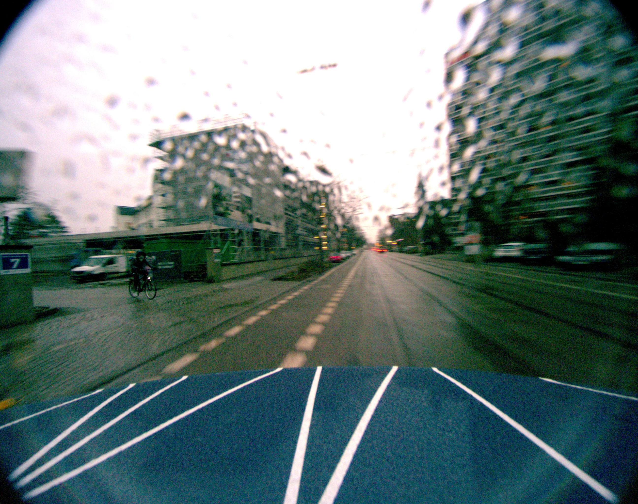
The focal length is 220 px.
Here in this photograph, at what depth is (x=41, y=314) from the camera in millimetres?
6400

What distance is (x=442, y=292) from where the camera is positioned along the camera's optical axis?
7.66m

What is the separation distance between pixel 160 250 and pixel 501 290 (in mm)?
18425

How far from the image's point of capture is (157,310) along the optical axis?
736cm

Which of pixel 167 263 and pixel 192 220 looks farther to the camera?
pixel 192 220

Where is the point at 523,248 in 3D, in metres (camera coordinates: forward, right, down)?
(14.70, 13.32, -0.41)

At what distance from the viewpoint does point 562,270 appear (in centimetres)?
1143

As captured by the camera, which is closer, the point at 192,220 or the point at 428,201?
the point at 192,220

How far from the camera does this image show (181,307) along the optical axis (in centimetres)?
780

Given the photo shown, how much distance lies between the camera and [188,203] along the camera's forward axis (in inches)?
1354

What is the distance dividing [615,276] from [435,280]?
260 inches

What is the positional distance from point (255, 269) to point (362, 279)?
888 centimetres

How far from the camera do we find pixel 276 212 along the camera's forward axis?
40.5 m

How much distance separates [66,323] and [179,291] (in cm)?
468

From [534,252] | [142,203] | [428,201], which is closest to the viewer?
[534,252]

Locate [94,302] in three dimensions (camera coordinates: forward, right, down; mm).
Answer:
(8921, -8973, 1906)

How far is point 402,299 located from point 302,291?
15.0 ft

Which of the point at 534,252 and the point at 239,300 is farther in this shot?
the point at 534,252

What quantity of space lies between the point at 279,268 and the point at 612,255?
68.3 ft

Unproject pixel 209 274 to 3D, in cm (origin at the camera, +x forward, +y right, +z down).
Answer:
(1257, -621, 114)

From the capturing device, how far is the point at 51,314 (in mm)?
6458

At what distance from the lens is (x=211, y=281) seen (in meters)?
12.4

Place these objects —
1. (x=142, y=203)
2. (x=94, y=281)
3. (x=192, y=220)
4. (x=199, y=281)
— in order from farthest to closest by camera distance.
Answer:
(x=142, y=203), (x=192, y=220), (x=94, y=281), (x=199, y=281)
